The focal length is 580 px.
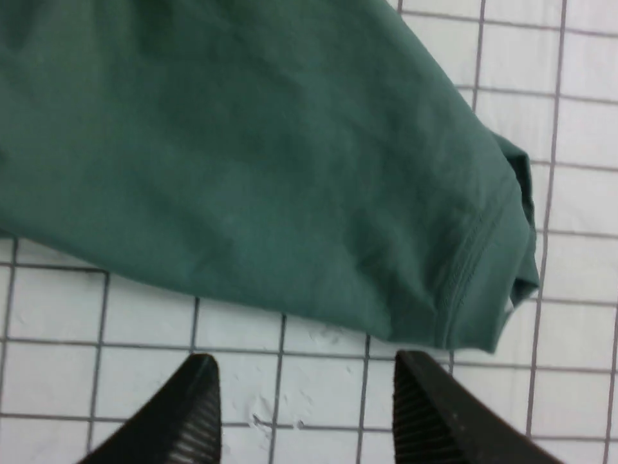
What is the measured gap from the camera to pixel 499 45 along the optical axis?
0.343m

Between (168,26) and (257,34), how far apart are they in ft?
0.147

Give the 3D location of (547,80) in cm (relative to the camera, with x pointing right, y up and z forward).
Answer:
(13.8, 8.7, 34.6)

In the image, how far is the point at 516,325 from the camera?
339 millimetres

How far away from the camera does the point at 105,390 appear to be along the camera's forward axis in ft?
1.012

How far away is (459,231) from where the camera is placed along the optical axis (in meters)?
0.297

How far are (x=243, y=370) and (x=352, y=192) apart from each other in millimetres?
114

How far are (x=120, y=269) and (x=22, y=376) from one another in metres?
0.081

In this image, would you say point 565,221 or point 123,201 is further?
point 565,221

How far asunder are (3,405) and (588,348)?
325mm

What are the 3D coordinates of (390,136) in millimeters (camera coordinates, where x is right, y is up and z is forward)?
(40, 47, 292)

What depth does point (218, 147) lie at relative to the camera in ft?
0.960

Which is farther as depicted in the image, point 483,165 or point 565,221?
point 565,221

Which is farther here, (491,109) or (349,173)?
(491,109)

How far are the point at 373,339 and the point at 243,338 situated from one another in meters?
0.073

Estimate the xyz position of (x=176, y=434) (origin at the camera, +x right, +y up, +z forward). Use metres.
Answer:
(-0.019, -0.029, 0.083)

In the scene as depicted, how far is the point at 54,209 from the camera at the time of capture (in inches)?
10.96

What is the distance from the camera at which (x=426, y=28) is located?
33.8cm

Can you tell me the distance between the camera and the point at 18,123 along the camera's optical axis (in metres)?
0.273

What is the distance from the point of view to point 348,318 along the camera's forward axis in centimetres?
31.0
